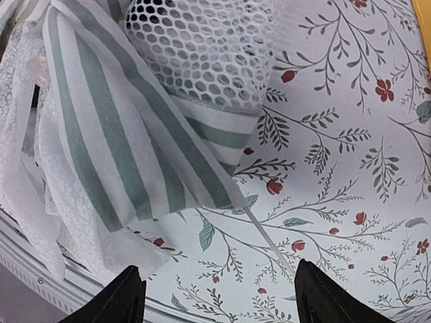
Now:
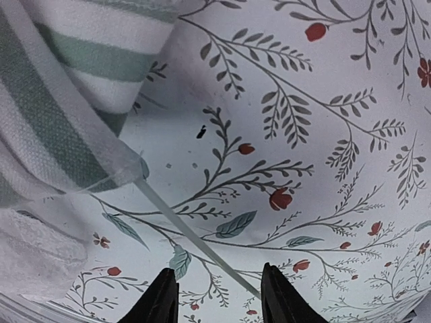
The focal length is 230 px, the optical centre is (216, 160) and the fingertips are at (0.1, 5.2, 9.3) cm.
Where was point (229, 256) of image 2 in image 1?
[241, 230]
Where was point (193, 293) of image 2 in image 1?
[215, 265]
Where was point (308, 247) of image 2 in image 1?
[301, 229]
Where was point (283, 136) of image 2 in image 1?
[271, 143]
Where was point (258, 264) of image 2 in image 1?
[263, 240]
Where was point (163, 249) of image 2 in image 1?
[196, 222]
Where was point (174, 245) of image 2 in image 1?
[203, 219]
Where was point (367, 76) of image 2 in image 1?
[328, 100]
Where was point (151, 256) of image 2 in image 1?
[187, 228]
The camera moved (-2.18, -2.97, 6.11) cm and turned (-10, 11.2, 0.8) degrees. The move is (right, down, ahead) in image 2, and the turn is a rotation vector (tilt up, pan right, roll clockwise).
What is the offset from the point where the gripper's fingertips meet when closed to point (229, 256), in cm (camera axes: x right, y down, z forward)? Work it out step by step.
In image 1: (241, 230)
Lens distortion: small
With the camera's turn undone = (241, 230) rotated by (10, -11.2, -0.8) degrees = (196, 188)
Parallax in y = 188 - 256 = -68 px
Pixels from centre = 188 - 160 = 28 px
Depth = (focal length * move down - pixels from centre * move ahead) / parallax = (230 * (-2.97) - 28 * 6.11) / (-68) = (-683.1 - 171.08) / (-68) = -854.18 / (-68) = 12.6 cm
Right of the camera ≈ 0.8 cm
Down from the camera ≈ 5.6 cm
From the fingertips = (right, down, depth) - fingertips = (0.8, 5.6, 12.6) - (0.1, 5.2, 9.3) = (0.7, 0.4, 3.3) cm
Between the fingers? no
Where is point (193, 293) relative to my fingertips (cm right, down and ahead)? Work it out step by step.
In image 1: (215, 265)
Lens distortion: too large to triangulate
Depth by eye ≈ 13.2 cm
Right of the camera ≈ -1.5 cm
Down from the camera ≈ 8.7 cm
From the fingertips = (right, down, depth) - fingertips = (-1.5, 8.7, 13.2) - (0.1, 5.2, 9.3) = (-1.6, 3.5, 3.9) cm
Between the fingers? no
